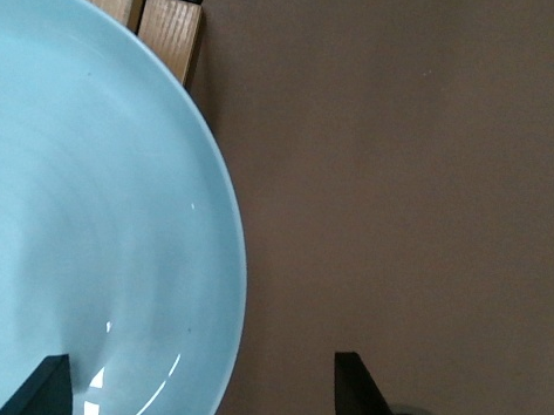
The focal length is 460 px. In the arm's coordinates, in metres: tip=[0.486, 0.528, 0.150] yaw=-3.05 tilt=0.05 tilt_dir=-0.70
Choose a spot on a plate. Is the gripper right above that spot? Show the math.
Plate: pixel (46, 205)
Where the gripper would land: (202, 361)
Gap right in the image ≈ -0.048 m
Gap up in the image ≈ 0.059 m
Image right, in the arm's axes = (cos(yaw), sin(yaw)) = (cos(-3.05), sin(-3.05)) = (-0.996, -0.091)
Image up, in the arm's axes = (-sin(yaw), cos(yaw)) = (0.091, -0.996)
Move = gap right × image right + gap up × image up = -0.048 × (-0.996, -0.091) + 0.059 × (0.091, -0.996) = (0.053, -0.054) m
Target = tip + move = (0.486, 0.528) + (0.053, -0.054) = (0.539, 0.474) m
Distance to move = √(0.053² + (-0.054)²) = 0.076 m
Lined up (within 0.02 m)? 0.076 ≥ 0.02, so no
